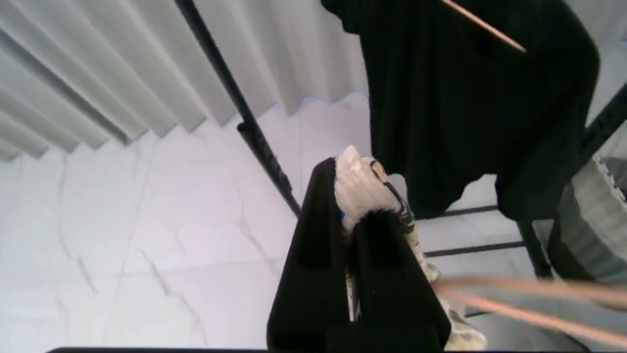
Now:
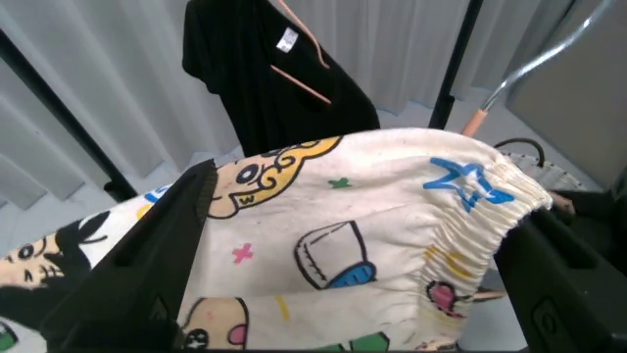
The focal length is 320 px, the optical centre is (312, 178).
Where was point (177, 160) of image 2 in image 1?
[288, 104]
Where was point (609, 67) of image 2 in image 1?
out of view
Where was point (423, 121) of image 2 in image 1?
hidden
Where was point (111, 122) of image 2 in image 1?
[233, 61]
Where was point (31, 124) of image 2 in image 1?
[169, 59]
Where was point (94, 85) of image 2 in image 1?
[222, 23]
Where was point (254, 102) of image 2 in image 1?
[403, 44]
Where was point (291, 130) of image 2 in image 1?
[445, 82]
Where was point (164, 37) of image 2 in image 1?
out of view
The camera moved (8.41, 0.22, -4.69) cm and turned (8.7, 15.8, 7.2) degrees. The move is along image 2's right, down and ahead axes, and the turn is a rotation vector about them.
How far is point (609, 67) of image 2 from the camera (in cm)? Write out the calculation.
Match in image 1: out of view, so can't triangulate
Estimated depth ≈ 130.3 cm
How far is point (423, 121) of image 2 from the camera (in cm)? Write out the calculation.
Match in image 1: hidden, so can't triangulate
Estimated depth ≈ 174.1 cm
